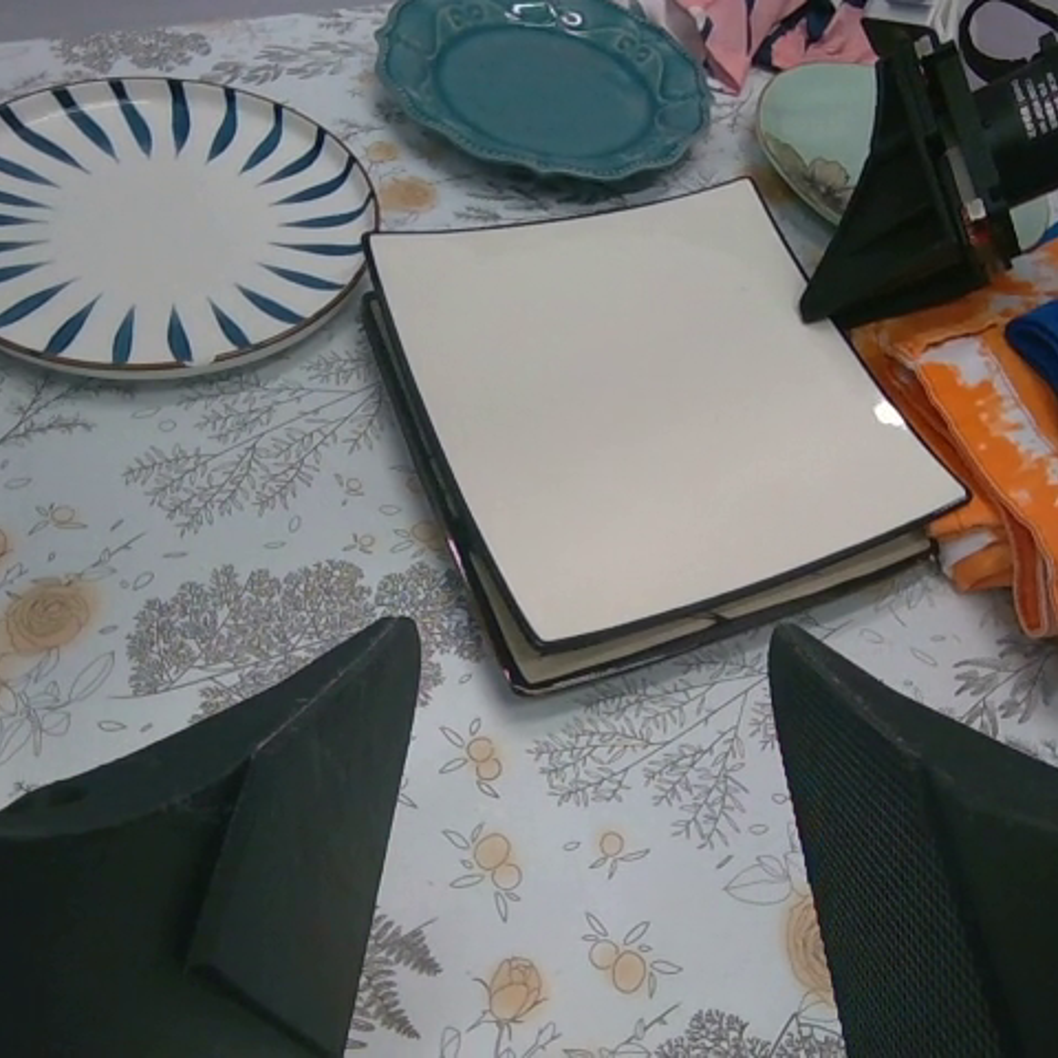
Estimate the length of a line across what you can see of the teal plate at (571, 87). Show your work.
Real size ≈ 19.8 cm
Edges: (386, 90), (708, 90)
Size in the image = 708 − 386 = 322 px
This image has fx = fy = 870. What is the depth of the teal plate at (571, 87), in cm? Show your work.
Distance = focal length × real size ÷ size in the image = 870 × 19.8 ÷ 322 = 53.5 cm
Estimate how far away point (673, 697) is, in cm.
34.3
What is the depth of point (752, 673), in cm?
35.6
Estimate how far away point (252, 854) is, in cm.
8.3
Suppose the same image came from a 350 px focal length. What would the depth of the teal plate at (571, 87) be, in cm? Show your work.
Distance = focal length × real size ÷ size in the image = 350 × 19.8 ÷ 322 = 21.5 cm
